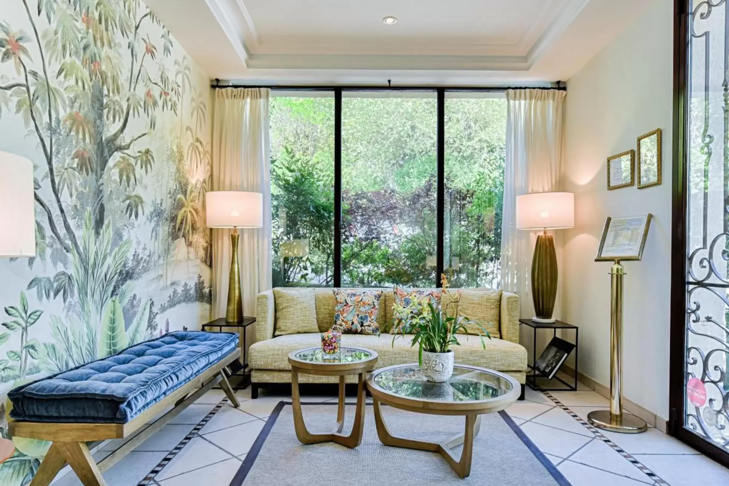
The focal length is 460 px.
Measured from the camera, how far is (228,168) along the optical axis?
15.5 feet

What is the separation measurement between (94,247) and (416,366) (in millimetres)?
2034

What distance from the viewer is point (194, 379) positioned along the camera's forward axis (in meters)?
2.60

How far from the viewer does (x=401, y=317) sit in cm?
307

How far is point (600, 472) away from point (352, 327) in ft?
7.39

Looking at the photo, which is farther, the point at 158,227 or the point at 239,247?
the point at 239,247

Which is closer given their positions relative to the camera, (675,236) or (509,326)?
(675,236)

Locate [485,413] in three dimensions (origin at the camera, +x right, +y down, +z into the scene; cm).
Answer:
(58, 82, 219)

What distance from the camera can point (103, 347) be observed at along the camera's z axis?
9.16 feet

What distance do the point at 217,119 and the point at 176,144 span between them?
988 millimetres

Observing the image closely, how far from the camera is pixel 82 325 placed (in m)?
2.58

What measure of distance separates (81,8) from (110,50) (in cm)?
30

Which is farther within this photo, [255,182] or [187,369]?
[255,182]

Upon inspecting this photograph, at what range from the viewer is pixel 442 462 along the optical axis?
2.47m

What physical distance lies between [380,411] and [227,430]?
3.33 ft

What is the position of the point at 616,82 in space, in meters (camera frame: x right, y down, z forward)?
(2.01, -1.28, 3.75)

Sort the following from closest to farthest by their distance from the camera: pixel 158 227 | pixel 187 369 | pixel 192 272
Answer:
pixel 187 369
pixel 158 227
pixel 192 272

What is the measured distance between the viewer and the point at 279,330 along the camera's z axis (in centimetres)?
410

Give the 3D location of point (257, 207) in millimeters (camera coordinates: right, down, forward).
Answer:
(-975, -322, 4251)

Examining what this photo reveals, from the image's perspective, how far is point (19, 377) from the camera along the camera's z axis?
2.11 metres

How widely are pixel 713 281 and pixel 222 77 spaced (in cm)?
439

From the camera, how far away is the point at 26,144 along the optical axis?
2.19m

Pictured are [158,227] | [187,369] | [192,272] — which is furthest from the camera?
[192,272]
